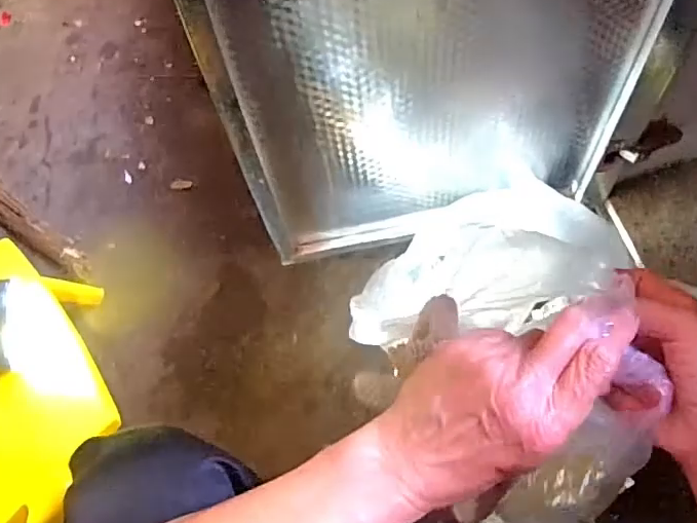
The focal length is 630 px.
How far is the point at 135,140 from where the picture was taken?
98.2cm

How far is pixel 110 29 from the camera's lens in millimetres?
1107

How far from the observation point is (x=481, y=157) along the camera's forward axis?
69.8 centimetres

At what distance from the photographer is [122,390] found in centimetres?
82.6

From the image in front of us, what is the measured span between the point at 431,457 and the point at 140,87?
36.48 inches

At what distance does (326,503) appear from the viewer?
0.950ft

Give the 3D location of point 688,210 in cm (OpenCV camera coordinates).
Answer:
(42.8, -7.0, 71.5)

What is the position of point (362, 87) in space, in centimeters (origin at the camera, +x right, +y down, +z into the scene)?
(1.2, -19.1, 67.9)

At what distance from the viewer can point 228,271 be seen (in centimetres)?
87.3

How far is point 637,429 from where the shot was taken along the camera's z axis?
0.969 ft

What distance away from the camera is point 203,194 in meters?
0.92

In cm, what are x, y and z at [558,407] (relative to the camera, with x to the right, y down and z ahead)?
(9.4, 6.6, 26.8)

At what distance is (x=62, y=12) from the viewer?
1.14 m

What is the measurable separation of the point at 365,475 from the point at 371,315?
156 mm
